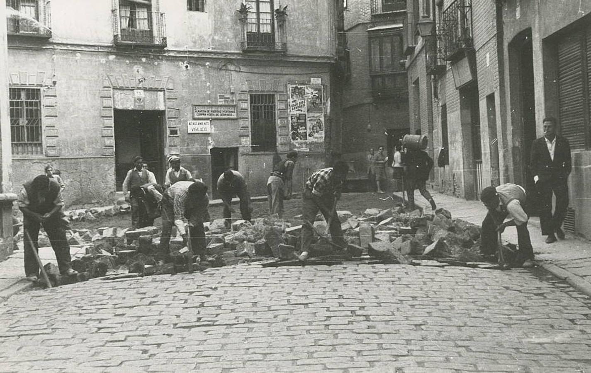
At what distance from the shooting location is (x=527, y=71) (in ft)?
42.5

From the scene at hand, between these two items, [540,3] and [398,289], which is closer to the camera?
[398,289]

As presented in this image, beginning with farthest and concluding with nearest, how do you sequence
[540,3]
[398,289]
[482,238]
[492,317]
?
[540,3] → [482,238] → [398,289] → [492,317]

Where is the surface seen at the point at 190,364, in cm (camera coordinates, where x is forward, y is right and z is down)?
(482, -72, 123)

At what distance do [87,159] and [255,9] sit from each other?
827 cm

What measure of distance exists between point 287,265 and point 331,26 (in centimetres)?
1896

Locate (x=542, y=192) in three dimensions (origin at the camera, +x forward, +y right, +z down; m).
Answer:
(9.94, 3.50, 0.08)

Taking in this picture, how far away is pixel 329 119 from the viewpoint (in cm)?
2717

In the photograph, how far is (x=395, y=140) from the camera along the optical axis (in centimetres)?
3425

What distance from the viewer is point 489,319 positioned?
19.4 feet

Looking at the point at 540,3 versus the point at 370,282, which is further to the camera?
the point at 540,3

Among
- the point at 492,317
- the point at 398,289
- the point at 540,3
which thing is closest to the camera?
the point at 492,317

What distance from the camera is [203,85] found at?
80.2 ft

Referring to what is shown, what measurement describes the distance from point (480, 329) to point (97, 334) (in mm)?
3149

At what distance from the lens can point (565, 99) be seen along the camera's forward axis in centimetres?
1071

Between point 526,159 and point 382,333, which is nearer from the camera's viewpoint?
point 382,333

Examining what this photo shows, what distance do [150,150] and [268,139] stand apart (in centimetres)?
427

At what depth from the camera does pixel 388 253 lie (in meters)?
9.34

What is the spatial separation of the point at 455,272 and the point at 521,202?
1.20m

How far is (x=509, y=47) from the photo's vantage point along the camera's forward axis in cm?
1318

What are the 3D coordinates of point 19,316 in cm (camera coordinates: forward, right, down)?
(690, -272, 128)

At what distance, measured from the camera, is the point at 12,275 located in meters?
9.41

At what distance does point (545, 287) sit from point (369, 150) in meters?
26.6
